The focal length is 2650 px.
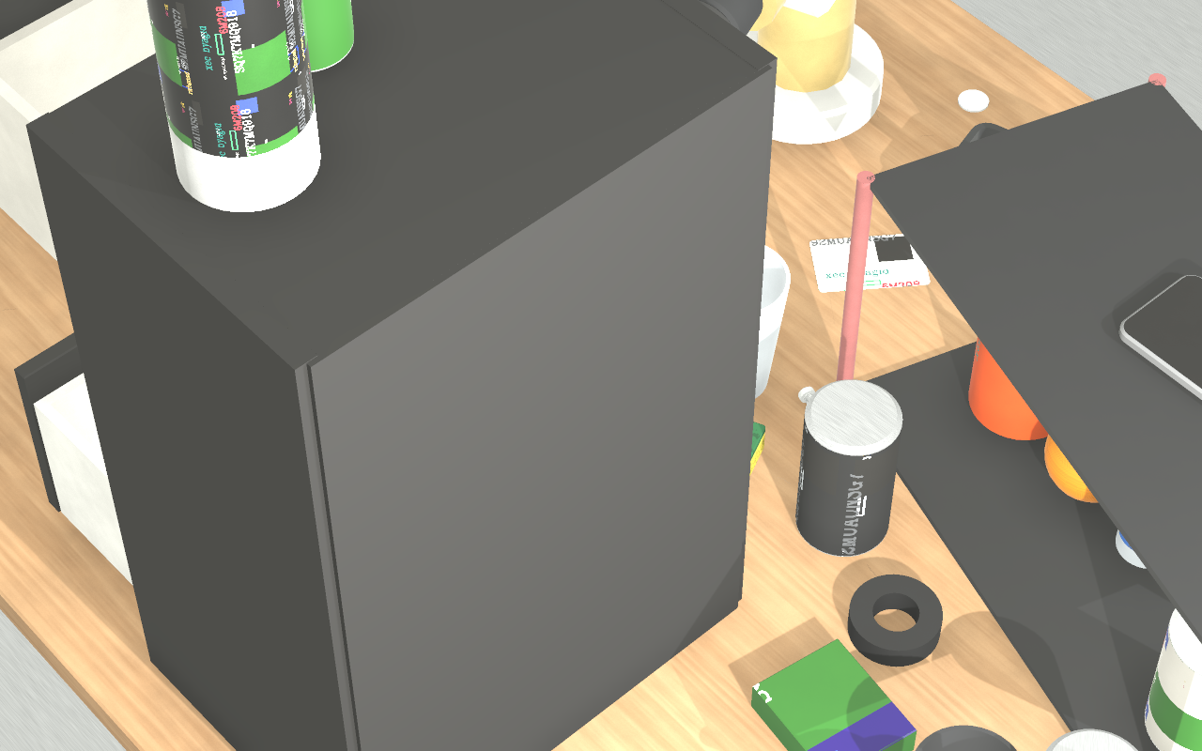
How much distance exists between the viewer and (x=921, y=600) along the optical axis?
71.17 inches

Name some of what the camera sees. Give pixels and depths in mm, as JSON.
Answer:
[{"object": "card", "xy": [882, 263], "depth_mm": 2036}, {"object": "box", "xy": [831, 706], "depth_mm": 1745}]

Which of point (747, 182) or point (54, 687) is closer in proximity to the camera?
point (747, 182)

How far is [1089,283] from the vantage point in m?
1.72

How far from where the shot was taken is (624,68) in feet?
4.73

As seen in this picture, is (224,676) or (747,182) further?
(224,676)

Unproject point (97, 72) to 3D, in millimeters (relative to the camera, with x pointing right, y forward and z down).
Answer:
(-301, 1582, -181)

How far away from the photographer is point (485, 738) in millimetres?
1674

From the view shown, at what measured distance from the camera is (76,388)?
1.78 metres

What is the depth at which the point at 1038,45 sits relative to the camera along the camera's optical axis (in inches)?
136.63

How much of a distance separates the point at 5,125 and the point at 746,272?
43.6 cm

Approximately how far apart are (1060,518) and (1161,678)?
0.19 m

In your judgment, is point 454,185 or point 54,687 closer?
point 454,185

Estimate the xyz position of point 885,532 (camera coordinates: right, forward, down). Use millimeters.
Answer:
(199, 1856, 110)

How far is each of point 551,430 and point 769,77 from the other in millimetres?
236

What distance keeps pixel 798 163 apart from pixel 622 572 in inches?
21.41

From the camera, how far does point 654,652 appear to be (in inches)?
69.93

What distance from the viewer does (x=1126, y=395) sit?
5.430ft
